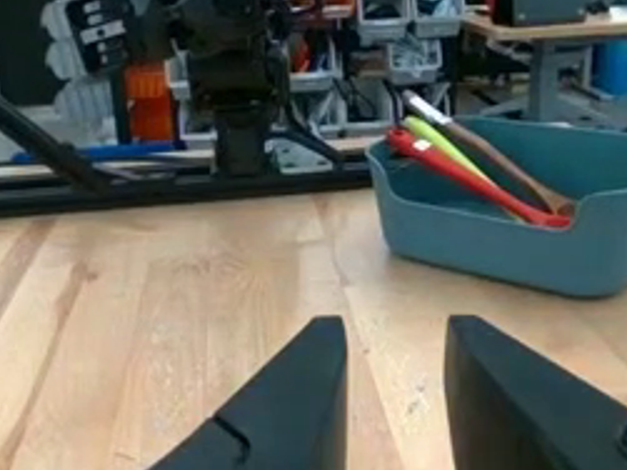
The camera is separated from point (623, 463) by 7 cm.
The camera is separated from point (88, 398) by 45 cm.
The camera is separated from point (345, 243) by 64 cm.
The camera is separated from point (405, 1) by 229 cm.
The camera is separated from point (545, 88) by 278 cm.
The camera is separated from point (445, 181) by 62 cm.
